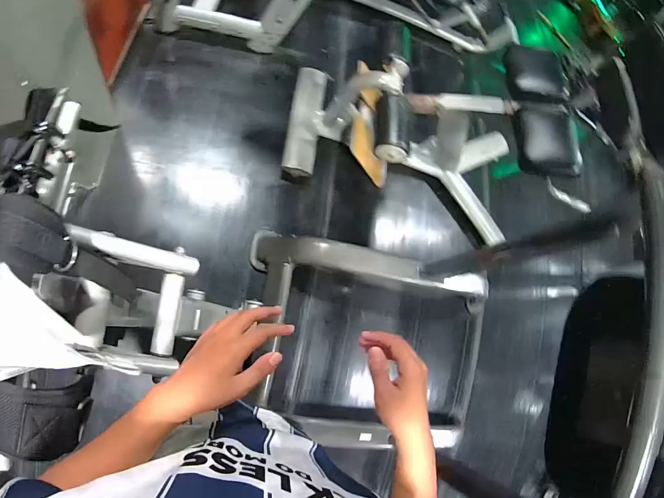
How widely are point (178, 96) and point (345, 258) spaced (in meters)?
0.94

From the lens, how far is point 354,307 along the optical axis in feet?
4.96

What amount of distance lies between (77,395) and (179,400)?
0.535 ft

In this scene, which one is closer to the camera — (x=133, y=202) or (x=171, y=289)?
(x=171, y=289)

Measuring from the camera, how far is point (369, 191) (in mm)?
1626

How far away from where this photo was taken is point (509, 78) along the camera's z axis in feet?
3.91

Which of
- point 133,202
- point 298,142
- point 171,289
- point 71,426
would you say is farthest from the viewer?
point 298,142

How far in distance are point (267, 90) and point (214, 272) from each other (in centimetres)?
77.9

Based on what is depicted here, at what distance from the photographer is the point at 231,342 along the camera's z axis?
0.40 meters

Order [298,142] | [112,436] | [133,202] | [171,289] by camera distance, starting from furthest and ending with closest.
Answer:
[298,142] → [133,202] → [171,289] → [112,436]

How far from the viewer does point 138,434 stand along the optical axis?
325 millimetres

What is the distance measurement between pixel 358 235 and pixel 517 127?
2.557 ft

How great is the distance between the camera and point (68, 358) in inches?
12.78

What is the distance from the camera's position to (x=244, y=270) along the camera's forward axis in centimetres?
139.3

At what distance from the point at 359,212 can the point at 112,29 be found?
1273mm

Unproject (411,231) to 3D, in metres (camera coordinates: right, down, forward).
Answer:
(0.359, -0.076, 1.684)

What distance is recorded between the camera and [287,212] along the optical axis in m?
1.51

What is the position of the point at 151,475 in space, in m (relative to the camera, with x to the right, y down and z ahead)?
(-0.136, 0.189, 0.248)

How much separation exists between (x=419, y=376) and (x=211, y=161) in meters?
1.26

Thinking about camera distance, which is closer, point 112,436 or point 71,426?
point 112,436

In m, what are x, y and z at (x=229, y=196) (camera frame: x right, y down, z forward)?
(-0.382, -0.199, 1.400)

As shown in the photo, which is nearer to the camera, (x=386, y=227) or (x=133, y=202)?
(x=133, y=202)

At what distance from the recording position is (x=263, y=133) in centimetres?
149.8
